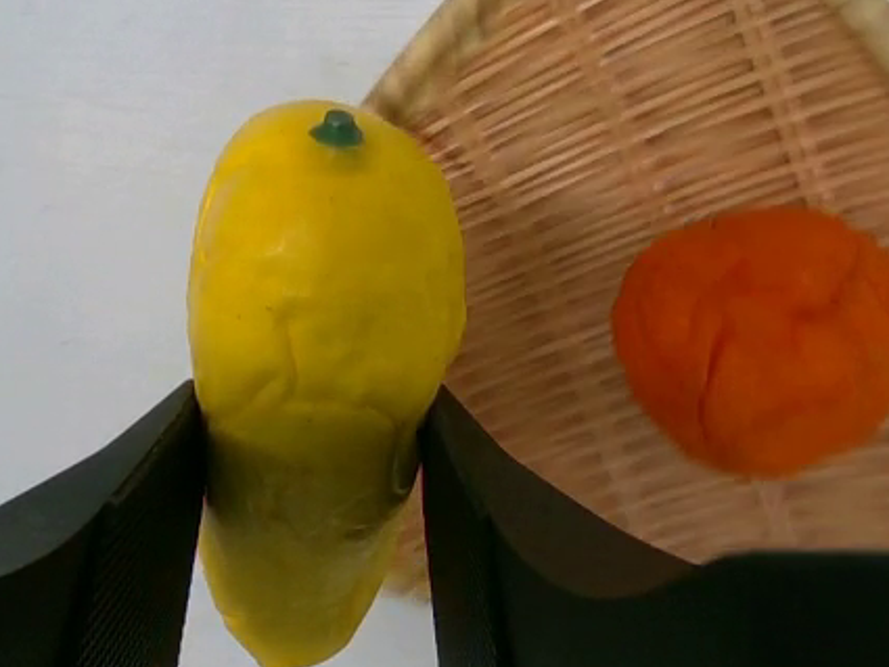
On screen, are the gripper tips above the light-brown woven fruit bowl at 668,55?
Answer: No.
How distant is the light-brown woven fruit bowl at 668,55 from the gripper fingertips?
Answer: Distance from the fingertips to the light-brown woven fruit bowl at 668,55: 133 mm.
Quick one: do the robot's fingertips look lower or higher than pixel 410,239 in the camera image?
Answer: In the camera image, the robot's fingertips appear lower than pixel 410,239.
